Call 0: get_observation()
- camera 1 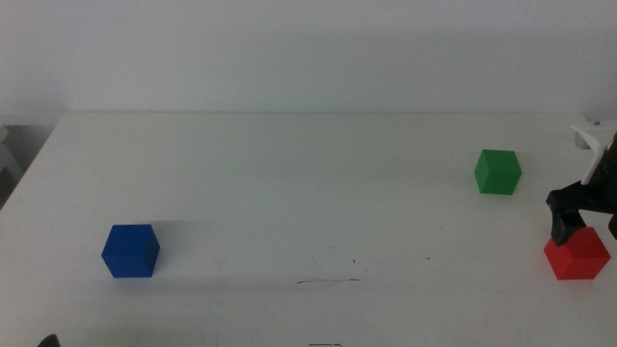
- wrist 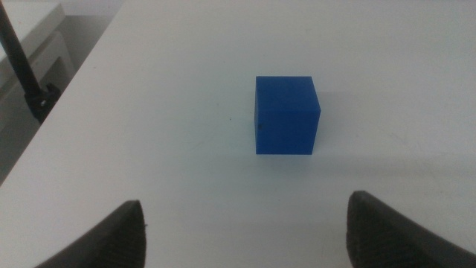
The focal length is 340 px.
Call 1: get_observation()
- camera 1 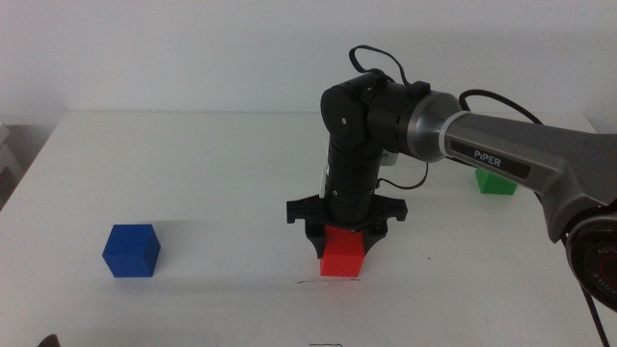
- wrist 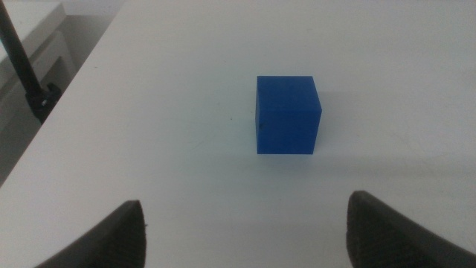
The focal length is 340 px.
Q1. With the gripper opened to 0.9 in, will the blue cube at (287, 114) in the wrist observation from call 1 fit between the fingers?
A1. No.

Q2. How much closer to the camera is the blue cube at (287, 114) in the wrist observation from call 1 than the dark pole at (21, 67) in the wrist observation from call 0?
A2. 6.6 in.

